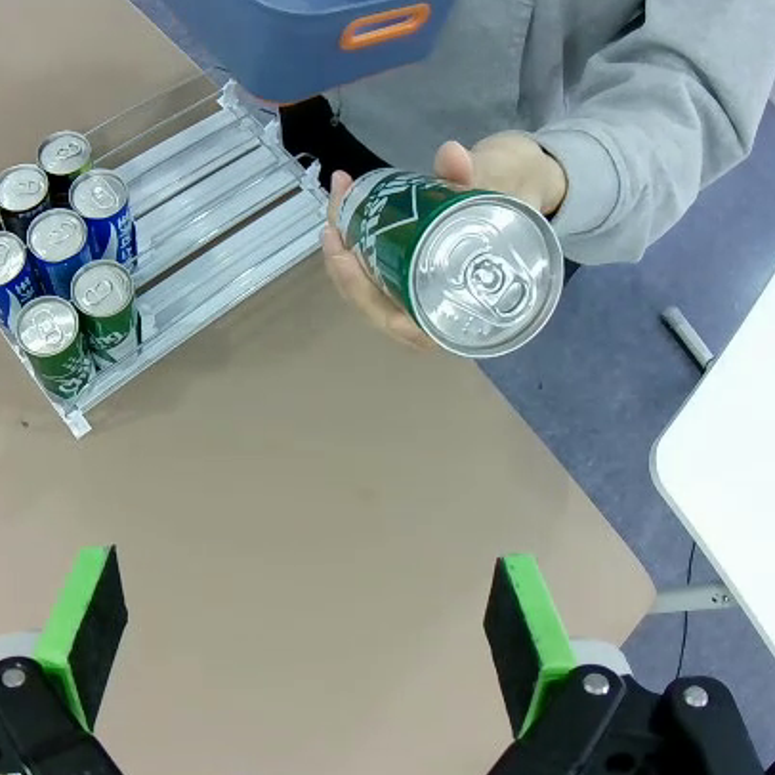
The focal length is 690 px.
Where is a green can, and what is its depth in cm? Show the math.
Location: (105, 302)
Edge pixels: (82, 321), (134, 302)
Apparent span = √((134 - 82)² + (321 - 302)²) = 55 px
True span ≈ 4.5 cm
Depth = focal length · true span / apparent span = 690 · 4.5 / 55 = 56.5 cm
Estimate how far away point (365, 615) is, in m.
0.618
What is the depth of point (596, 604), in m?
0.653
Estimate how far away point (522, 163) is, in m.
0.357
